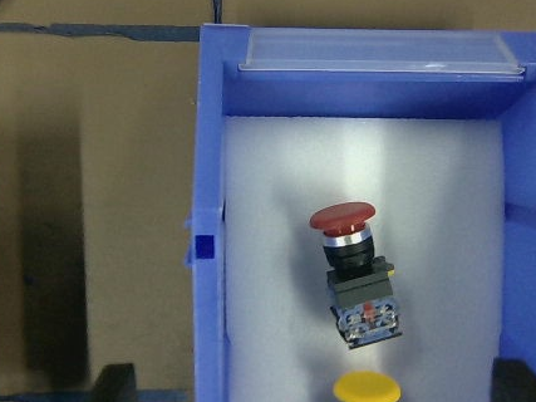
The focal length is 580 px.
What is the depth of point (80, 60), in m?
0.373
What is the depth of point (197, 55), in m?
0.378
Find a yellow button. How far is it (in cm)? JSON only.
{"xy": [367, 391], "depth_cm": 34.5}
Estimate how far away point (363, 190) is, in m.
0.366
